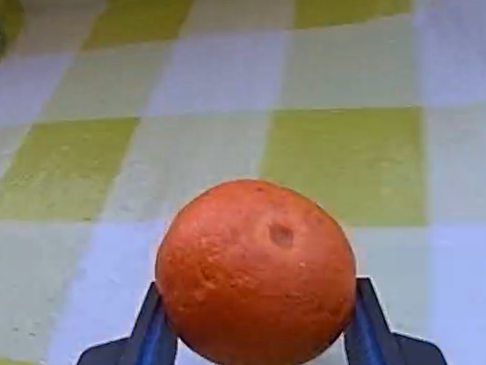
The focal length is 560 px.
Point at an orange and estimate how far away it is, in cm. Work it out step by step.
Location: (252, 266)
Edges: (166, 233), (346, 323)
Span in pixels = sqrt((346 - 166)^2 + (323 - 233)^2) = 201 px
Actual span: about 3.9 cm
Distance = focal length * actual span / span in pixels = 560 * 3.9 / 201 = 10.9 cm
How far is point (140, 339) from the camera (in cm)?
9.7
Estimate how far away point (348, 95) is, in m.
0.22
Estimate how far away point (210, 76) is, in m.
0.24
